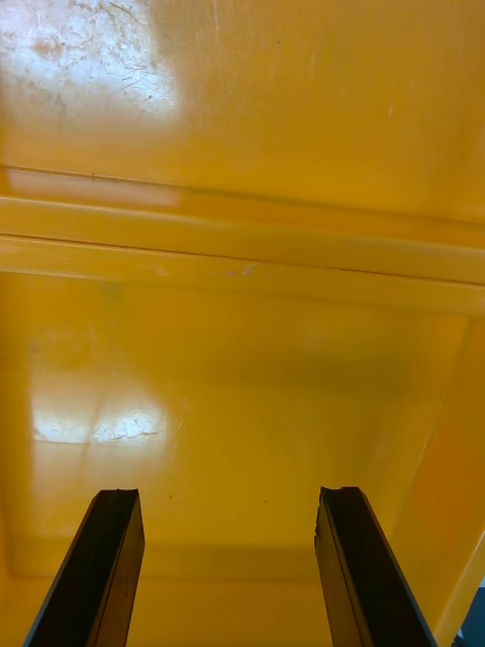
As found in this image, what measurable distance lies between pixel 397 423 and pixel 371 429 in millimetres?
19

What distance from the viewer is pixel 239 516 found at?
299mm

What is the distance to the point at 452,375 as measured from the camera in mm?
264

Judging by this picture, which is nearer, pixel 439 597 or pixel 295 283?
pixel 295 283

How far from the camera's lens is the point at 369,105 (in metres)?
0.201

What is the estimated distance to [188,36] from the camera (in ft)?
0.610

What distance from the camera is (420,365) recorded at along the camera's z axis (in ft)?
0.853

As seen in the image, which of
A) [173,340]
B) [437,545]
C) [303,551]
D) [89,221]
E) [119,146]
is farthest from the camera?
[303,551]

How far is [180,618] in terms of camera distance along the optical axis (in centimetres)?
31.0

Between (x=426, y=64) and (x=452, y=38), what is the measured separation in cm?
1.5

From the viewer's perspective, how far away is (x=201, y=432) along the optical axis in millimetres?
269

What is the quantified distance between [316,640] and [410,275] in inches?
12.29

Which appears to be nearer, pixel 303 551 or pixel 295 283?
pixel 295 283

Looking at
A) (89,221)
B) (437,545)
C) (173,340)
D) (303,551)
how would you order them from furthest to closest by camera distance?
(303,551)
(437,545)
(173,340)
(89,221)

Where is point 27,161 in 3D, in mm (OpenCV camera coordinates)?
(-106, -79, 203)

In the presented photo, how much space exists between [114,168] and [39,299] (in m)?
0.088

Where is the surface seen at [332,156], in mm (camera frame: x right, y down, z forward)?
(53, -83, 209)

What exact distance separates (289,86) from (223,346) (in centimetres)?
14.6

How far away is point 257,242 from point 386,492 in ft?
0.790

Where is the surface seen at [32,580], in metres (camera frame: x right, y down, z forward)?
(-0.159, 0.212, 0.312)

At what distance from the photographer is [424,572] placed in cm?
27.6

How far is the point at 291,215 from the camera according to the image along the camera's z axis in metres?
0.205

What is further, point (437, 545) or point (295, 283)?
point (437, 545)
